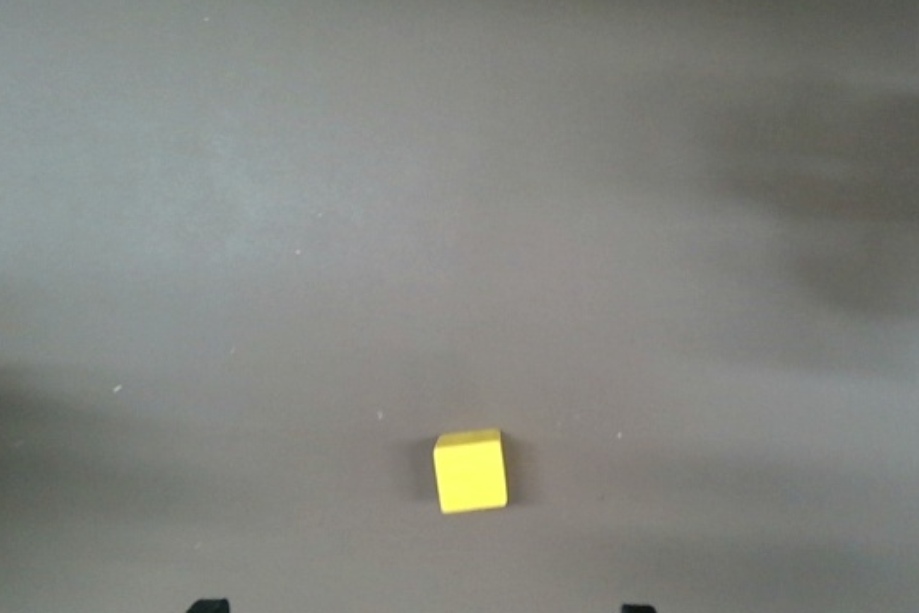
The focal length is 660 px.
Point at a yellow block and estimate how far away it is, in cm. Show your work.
Pixel: (468, 463)
Opposite edges: (466, 433), (474, 509)
Span in pixels = sqrt((474 - 466)^2 + (509 - 433)^2) = 76 px
Real span ≈ 5.7 cm
Distance = focal length * real span / span in pixels = 660 * 5.7 / 76 = 49.5 cm
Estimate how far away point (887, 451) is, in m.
0.509
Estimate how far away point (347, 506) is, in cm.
54.3
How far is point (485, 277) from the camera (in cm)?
51.2
